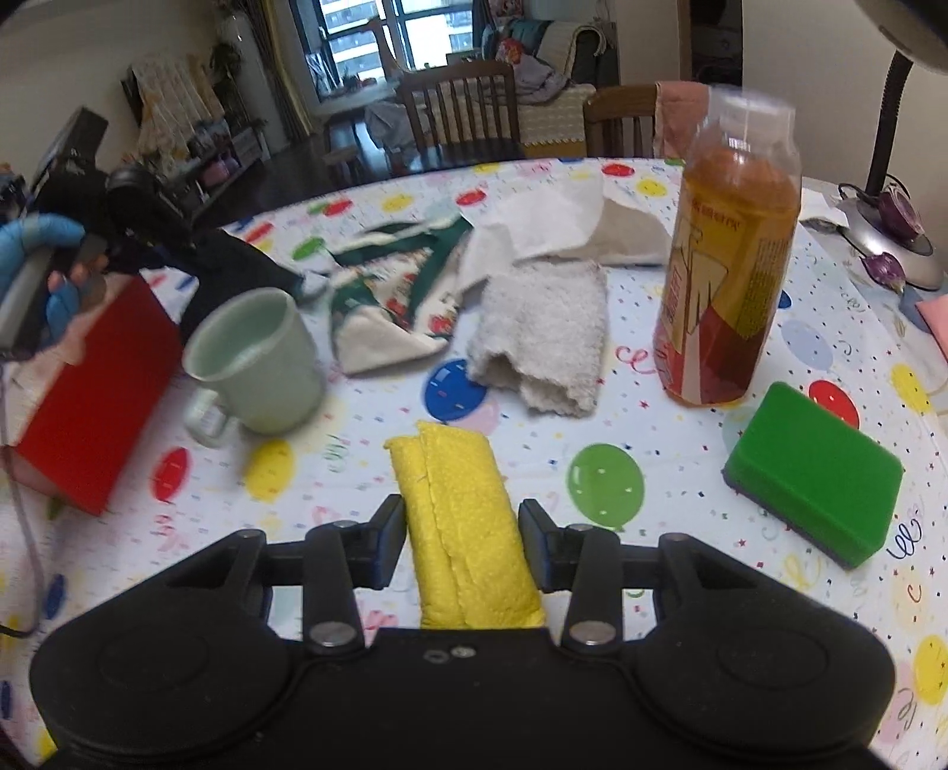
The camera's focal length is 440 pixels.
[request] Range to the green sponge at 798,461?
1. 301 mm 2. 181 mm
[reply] 2
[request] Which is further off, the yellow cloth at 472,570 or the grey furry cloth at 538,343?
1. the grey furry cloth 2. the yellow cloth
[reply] 1
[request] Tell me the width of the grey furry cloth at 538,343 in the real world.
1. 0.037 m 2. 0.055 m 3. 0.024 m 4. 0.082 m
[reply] 4
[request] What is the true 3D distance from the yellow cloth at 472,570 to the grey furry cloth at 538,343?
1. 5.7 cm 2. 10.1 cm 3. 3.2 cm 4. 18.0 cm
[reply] 4
